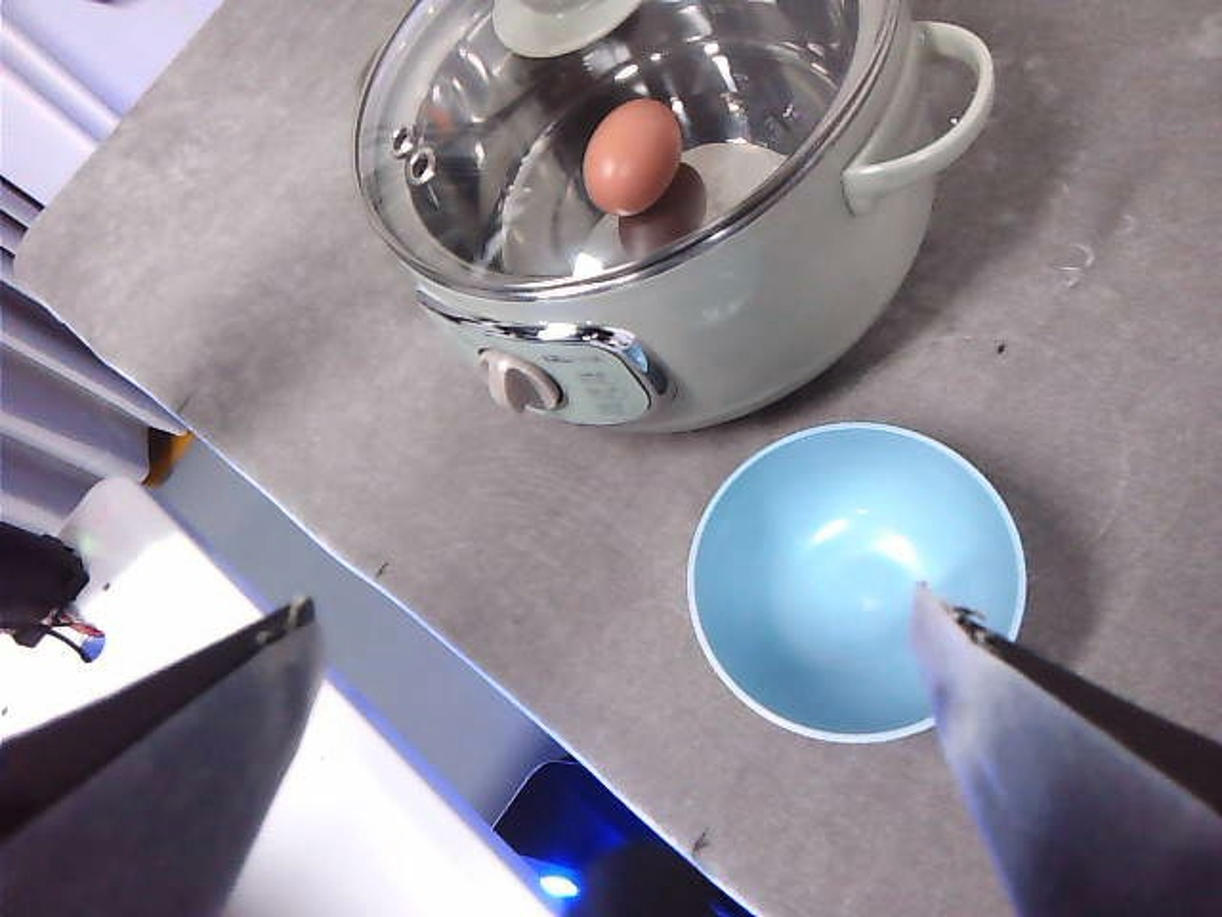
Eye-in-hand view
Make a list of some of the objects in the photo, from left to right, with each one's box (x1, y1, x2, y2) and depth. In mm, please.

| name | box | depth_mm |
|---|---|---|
| white electric cooking pot | [355, 0, 993, 430] | 298 |
| glass lid | [355, 0, 897, 298] | 423 |
| brown egg | [582, 99, 682, 216] | 398 |
| light blue bowl | [687, 422, 1025, 743] | 367 |

